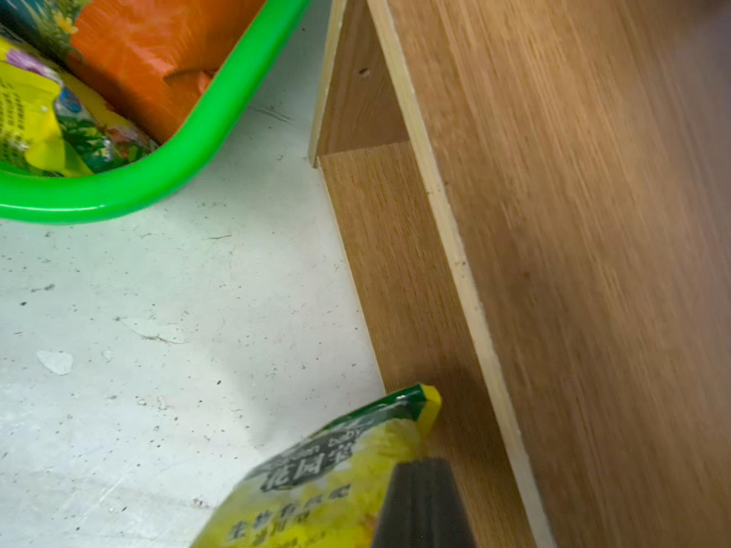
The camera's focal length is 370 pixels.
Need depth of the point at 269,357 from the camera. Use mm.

259 mm.

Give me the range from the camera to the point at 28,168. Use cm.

19.3 cm, roughly.

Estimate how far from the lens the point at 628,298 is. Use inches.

Roughly 4.7 in.

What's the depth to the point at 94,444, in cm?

23.3 cm from the camera.

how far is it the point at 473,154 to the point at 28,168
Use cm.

Estimated: 20.2 cm.

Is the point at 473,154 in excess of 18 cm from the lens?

No.

